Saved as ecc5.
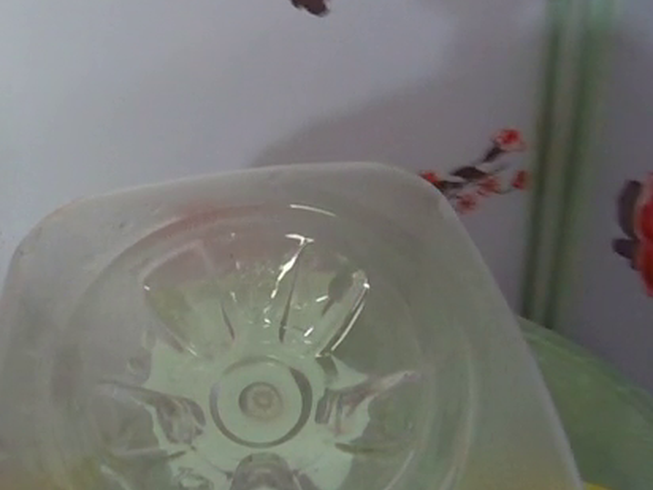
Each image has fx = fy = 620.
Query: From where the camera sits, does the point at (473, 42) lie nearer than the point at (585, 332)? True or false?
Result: True
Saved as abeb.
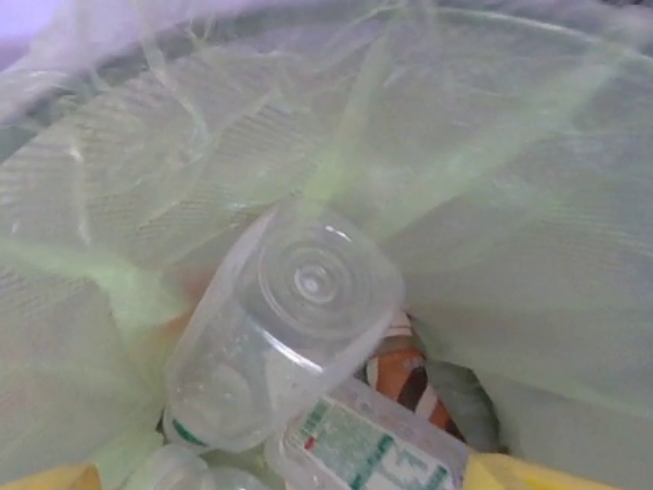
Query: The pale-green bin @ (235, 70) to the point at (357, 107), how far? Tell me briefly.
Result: Just about 1.5 inches.
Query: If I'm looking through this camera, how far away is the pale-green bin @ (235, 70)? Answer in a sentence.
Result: It's 5.8 inches away.
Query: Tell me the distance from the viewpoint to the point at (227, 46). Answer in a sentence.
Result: I'd estimate 5.6 inches.
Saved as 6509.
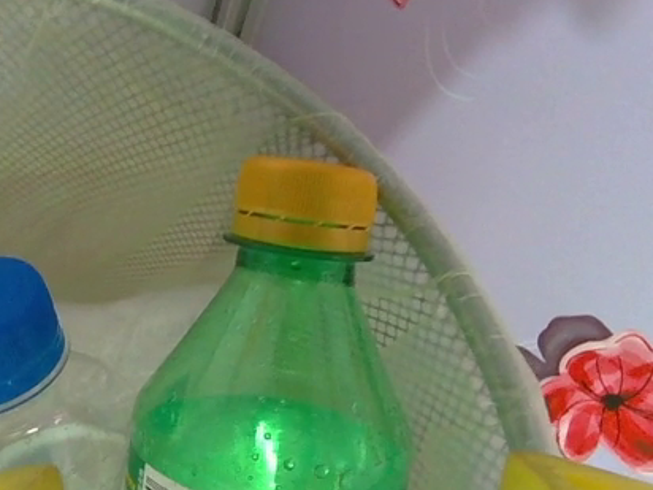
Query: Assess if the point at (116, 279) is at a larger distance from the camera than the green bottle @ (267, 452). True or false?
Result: True
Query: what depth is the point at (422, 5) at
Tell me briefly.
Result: Roughly 13.4 inches.
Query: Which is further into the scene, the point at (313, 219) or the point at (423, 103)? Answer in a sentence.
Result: The point at (423, 103) is further away.
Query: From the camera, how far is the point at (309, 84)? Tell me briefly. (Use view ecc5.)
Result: Estimated at 15.9 inches.
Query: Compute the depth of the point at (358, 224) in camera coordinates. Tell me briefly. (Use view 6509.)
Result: Roughly 5.1 inches from the viewpoint.
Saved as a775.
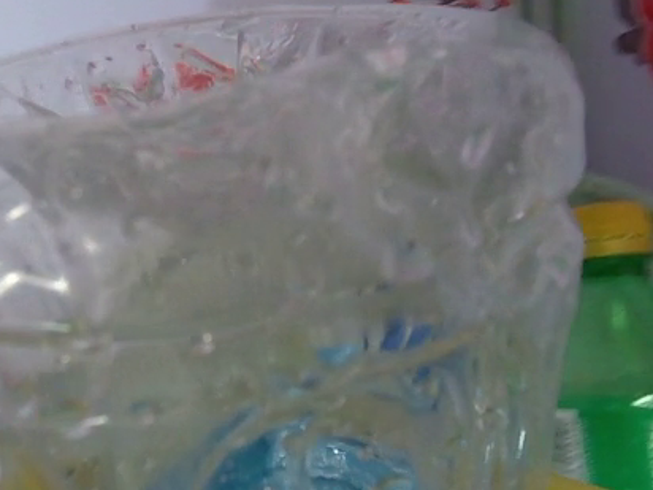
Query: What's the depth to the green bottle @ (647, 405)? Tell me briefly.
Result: 7.1 inches.
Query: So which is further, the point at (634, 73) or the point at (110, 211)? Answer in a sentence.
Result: The point at (634, 73) lies farther out.
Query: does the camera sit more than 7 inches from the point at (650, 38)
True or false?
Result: True
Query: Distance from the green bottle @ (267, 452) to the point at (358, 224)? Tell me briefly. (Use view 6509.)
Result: About 1.9 inches, straight-line.
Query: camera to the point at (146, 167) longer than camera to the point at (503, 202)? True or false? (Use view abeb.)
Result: False
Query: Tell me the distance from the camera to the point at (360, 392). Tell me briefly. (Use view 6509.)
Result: 5.0 inches, roughly.
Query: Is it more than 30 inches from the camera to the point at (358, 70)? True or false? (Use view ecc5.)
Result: False
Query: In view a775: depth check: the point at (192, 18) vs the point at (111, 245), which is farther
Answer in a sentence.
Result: It's the point at (192, 18).
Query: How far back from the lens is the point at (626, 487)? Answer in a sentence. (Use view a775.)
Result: The camera is 7.0 inches from the point at (626, 487).
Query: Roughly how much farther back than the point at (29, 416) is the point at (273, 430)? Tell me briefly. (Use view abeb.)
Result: Roughly 2.9 inches farther from the camera.
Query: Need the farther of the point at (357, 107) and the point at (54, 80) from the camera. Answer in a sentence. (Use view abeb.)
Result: The point at (357, 107) is further away.
